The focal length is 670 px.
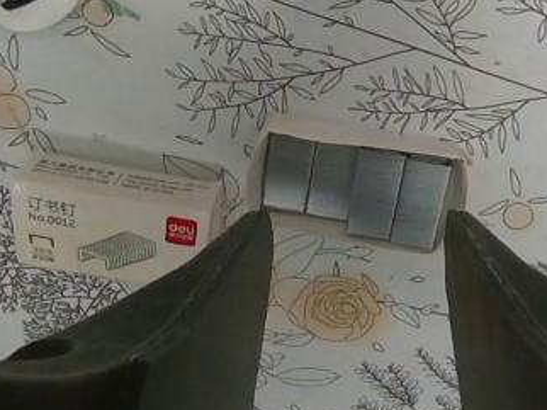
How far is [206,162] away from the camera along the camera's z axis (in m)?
0.20

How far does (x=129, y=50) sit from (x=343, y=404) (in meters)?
0.14

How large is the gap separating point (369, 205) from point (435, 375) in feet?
0.25

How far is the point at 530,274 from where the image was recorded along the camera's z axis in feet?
0.33

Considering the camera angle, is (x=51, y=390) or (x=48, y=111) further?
(x=48, y=111)

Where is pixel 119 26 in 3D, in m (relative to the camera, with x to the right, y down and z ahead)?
(-0.041, -0.048, 0.183)

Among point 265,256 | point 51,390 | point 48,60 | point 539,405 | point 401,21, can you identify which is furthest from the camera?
point 48,60

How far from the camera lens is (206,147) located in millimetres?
196

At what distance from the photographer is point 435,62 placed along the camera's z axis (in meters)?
0.17

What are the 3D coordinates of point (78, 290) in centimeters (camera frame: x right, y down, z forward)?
(-6.2, 2.7, 22.9)

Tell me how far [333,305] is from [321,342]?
16 millimetres

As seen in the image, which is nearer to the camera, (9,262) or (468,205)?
(468,205)

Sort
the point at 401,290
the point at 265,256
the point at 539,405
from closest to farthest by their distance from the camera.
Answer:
the point at 539,405 → the point at 265,256 → the point at 401,290

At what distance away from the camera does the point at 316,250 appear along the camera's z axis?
20.9 centimetres

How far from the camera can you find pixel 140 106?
19.3 cm

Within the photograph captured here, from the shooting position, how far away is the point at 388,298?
0.701 feet

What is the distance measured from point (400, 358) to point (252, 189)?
0.255ft

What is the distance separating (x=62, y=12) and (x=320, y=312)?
11.8 cm

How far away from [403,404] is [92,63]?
15.1 centimetres

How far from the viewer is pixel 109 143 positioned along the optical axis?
0.20 m

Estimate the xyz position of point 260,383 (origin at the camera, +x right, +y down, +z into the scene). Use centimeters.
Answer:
(-0.4, 6.1, 23.8)

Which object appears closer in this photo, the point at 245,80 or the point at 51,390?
the point at 51,390

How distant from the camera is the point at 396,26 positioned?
171mm
